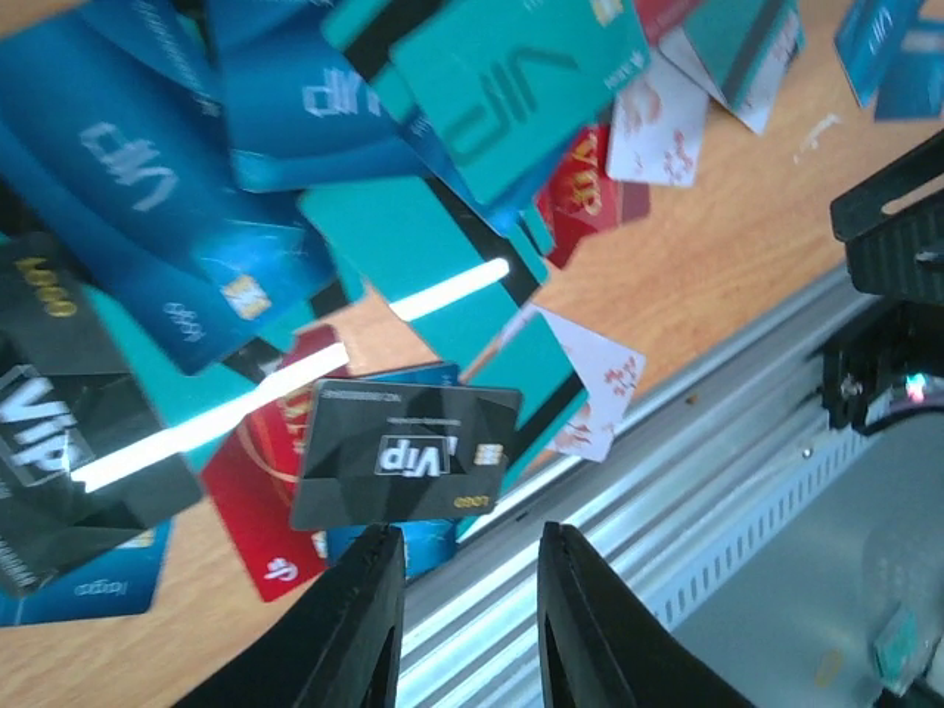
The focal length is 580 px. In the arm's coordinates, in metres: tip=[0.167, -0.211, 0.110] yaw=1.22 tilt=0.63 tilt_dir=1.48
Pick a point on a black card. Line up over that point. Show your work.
Black card: pixel (398, 450)
Where the gripper would land: (281, 378)
Gap right in the picture ≈ 0.038 m
Gap up in the picture ≈ -0.035 m
Picture right, in the arm's axes = (cos(yaw), sin(yaw)) = (cos(1.22), sin(1.22)) = (0.344, 0.939)
Picture up, in the arm's axes = (-sin(yaw), cos(yaw)) = (-0.939, 0.344)
Move = gap right × picture right + gap up × picture up = 0.038 × (0.344, 0.939) + (-0.035) × (-0.939, 0.344) = (0.046, 0.024) m
Goal = tip + move = (0.167, -0.211) + (0.046, 0.024) = (0.213, -0.187) m
Distance to move = √(0.046² + 0.024²) = 0.052 m
Already lined up (within 0.02 m)? 0.052 ≥ 0.02, so no
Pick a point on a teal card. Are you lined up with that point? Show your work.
Teal card: pixel (506, 77)
Where the gripper would land: (281, 378)
Gap right in the picture ≈ 0.076 m
Gap up in the picture ≈ 0.089 m
Picture right, in the arm's axes = (cos(yaw), sin(yaw)) = (cos(1.22), sin(1.22)) = (0.344, 0.939)
Picture up, in the arm's axes = (-sin(yaw), cos(yaw)) = (-0.939, 0.344)
Move = gap right × picture right + gap up × picture up = 0.076 × (0.344, 0.939) + 0.089 × (-0.939, 0.344) = (-0.057, 0.102) m
Goal = tip + move = (0.167, -0.211) + (-0.057, 0.102) = (0.110, -0.109) m
Distance to move = √((-0.057)² + 0.102²) = 0.117 m
Lined up (within 0.02 m)? 0.117 ≥ 0.02, so no
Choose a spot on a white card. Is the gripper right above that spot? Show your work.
White card: pixel (660, 111)
Where the gripper would land: (281, 378)
Gap right in the picture ≈ 0.154 m
Gap up in the picture ≈ 0.083 m
Picture right, in the arm's axes = (cos(yaw), sin(yaw)) = (cos(1.22), sin(1.22)) = (0.344, 0.939)
Picture up, in the arm's axes = (-sin(yaw), cos(yaw)) = (-0.939, 0.344)
Move = gap right × picture right + gap up × picture up = 0.154 × (0.344, 0.939) + 0.083 × (-0.939, 0.344) = (-0.025, 0.173) m
Goal = tip + move = (0.167, -0.211) + (-0.025, 0.173) = (0.142, -0.038) m
Distance to move = √((-0.025)² + 0.173²) = 0.175 m
Lined up (within 0.02 m)? 0.175 ≥ 0.02, so no
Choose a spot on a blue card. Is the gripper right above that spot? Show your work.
Blue card: pixel (870, 36)
Where the gripper would land: (281, 378)
Gap right in the picture ≈ 0.315 m
Gap up in the picture ≈ 0.128 m
Picture right, in the arm's axes = (cos(yaw), sin(yaw)) = (cos(1.22), sin(1.22)) = (0.344, 0.939)
Picture up, in the arm's axes = (-sin(yaw), cos(yaw)) = (-0.939, 0.344)
Move = gap right × picture right + gap up × picture up = 0.315 × (0.344, 0.939) + 0.128 × (-0.939, 0.344) = (-0.012, 0.340) m
Goal = tip + move = (0.167, -0.211) + (-0.012, 0.340) = (0.155, 0.129) m
Distance to move = √((-0.012)² + 0.340²) = 0.340 m
Lined up (within 0.02 m)? 0.340 ≥ 0.02, so no
